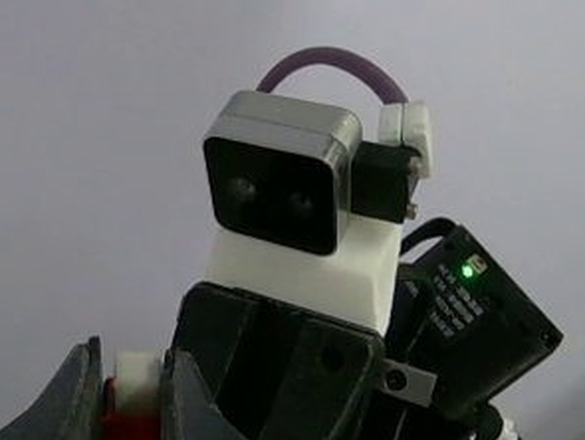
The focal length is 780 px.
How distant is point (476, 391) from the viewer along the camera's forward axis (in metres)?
0.29

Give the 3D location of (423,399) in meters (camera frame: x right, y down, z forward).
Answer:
(0.035, 0.050, 0.219)

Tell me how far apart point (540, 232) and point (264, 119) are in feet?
2.04

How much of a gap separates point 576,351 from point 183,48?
50.3cm

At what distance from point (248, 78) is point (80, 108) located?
155mm

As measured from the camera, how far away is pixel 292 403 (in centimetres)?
20.6

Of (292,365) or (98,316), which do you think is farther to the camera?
(98,316)

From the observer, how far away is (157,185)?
72.1 centimetres

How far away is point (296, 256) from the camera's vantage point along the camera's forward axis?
0.780ft

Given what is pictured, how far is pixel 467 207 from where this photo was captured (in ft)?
2.54

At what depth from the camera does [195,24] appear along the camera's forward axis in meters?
0.69

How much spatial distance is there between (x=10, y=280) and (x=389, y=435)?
0.57m

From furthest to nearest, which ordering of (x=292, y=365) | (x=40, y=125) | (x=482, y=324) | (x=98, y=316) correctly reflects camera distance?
(x=98, y=316) > (x=40, y=125) > (x=482, y=324) > (x=292, y=365)

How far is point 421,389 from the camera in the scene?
0.720 feet

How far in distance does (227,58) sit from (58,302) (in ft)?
0.92

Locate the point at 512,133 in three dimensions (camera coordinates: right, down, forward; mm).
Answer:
(200, -78, 765)

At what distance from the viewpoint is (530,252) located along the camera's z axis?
79.8 cm

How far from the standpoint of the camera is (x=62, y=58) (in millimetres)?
680

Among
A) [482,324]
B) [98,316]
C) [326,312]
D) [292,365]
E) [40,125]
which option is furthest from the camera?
[98,316]

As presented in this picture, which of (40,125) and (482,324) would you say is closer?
(482,324)

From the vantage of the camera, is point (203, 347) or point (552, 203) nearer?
point (203, 347)

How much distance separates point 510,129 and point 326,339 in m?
0.59

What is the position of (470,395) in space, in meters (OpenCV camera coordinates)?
(0.063, 0.064, 0.289)
